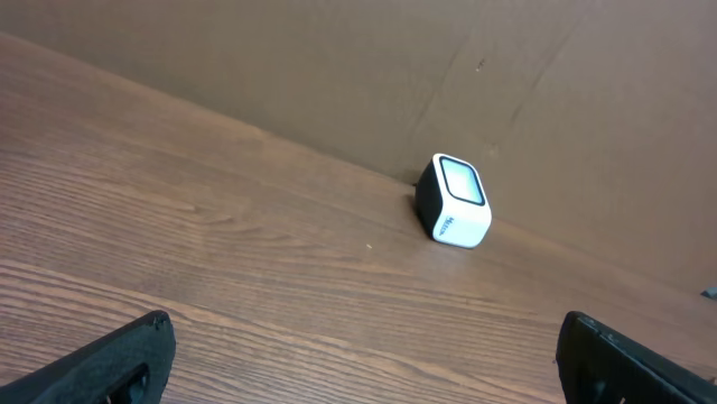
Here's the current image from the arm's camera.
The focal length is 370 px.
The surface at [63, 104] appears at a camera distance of 42.1 centimeters.
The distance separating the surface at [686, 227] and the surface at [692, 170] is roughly 14.0 centimeters.
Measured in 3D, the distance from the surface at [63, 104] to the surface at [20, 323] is 30.8 centimeters.
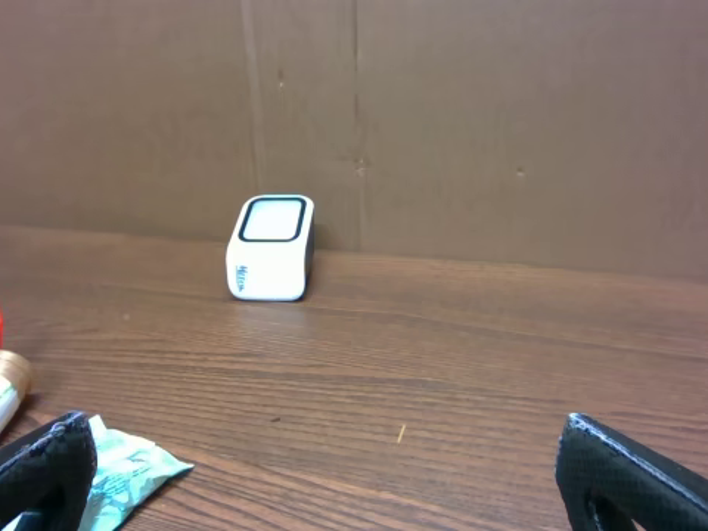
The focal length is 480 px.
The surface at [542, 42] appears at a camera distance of 51.7 centimeters.
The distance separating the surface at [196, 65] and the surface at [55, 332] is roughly 38.2 centimeters.
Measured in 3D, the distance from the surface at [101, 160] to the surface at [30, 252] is 18.0 centimeters.
